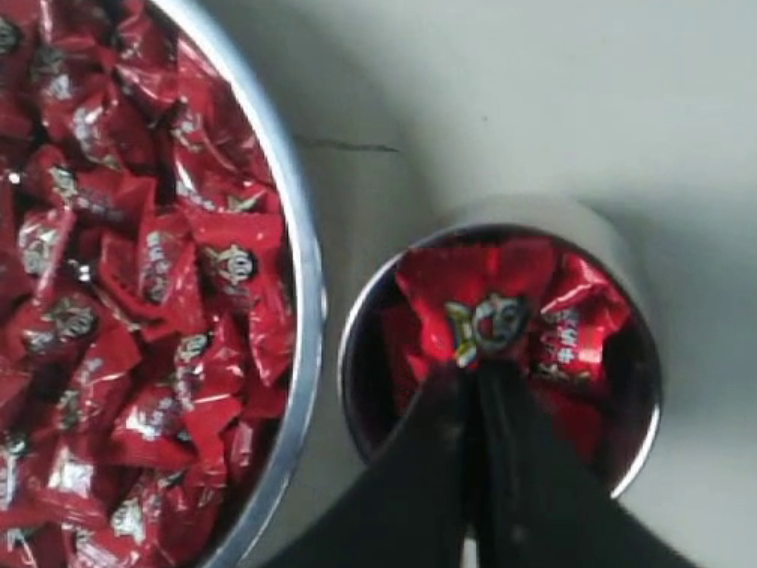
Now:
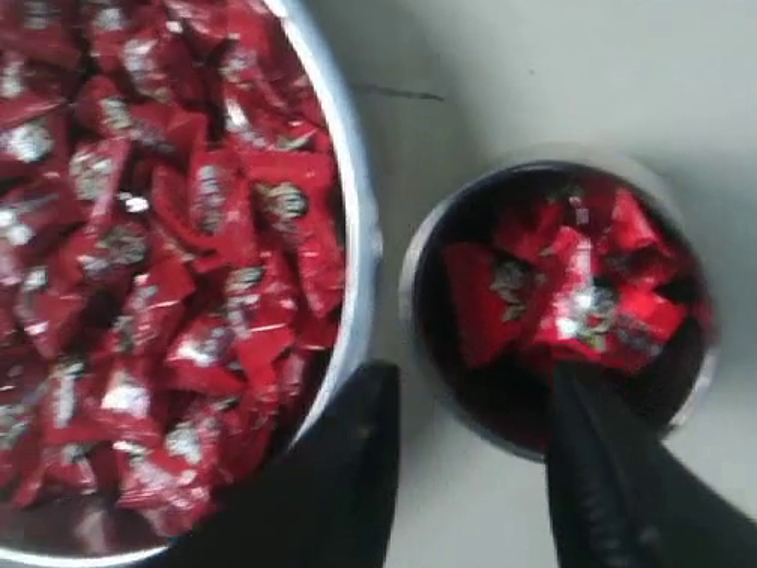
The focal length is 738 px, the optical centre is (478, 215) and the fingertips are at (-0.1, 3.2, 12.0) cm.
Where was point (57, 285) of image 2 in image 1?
[2, 361]
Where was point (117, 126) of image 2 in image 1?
[65, 196]
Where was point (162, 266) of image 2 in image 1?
[108, 338]
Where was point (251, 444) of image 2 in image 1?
[196, 521]
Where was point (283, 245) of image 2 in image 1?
[232, 309]
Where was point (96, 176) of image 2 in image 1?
[44, 247]
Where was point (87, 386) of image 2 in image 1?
[31, 466]
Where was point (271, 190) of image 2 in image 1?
[220, 253]
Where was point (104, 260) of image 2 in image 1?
[49, 334]
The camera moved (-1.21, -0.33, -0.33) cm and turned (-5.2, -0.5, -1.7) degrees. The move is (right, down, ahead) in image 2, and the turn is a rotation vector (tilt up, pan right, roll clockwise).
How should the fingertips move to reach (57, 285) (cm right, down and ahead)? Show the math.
Match in image 1: (2, 361)
Lens distortion: small
Without the rotation = (2, 361) rotated by (5.2, 0.5, 1.7) degrees = (14, 278)
Shift in x = 14 - 57 = -43 px
Pixels from centre = 14 - 478 = -464 px
Depth = (focal length * move right - pixels from centre * move ahead) / shift = (738 * (-1.21) - (-464) * (-0.33)) / (-43) = (-892.98 - 153.12) / (-43) = -1046.1 / (-43) = 24.3 cm
Right of the camera = (x - centre x) * depth / focal length = (57 - 478) * 24.3 / 738 = -13.9 cm
Down from the camera = (y - centre y) * depth / focal length = (285 - 215) * 24.3 / 738 = 2.3 cm
Offset = (right, down, depth) - fingertips = (-13.9, 2.3, 24.3) - (-0.1, 3.2, 12.0) = (-13.8, -0.9, 12.3) cm
Is that point where the fingertips would close? no
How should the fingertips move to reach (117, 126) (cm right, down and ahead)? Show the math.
Match in image 1: (65, 196)
Lens distortion: small
Without the rotation = (65, 196) rotated by (5.2, 0.5, 1.7) degrees = (72, 117)
Shift in x = 72 - 117 = -45 px
Pixels from centre = 72 - 478 = -406 px
Depth = (focal length * move right - pixels from centre * move ahead) / shift = (738 * (-1.21) - (-406) * (-0.33)) / (-45) = (-892.98 - 133.98) / (-45) = -1026.96 / (-45) = 22.8 cm
Right of the camera = (x - centre x) * depth / focal length = (117 - 478) * 22.8 / 738 = -11.2 cm
Down from the camera = (y - centre y) * depth / focal length = (126 - 215) * 22.8 / 738 = -2.7 cm
Offset = (right, down, depth) - fingertips = (-11.2, -2.7, 22.8) - (-0.1, 3.2, 12.0) = (-11.1, -5.9, 10.8) cm
Is that point where the fingertips would close? no
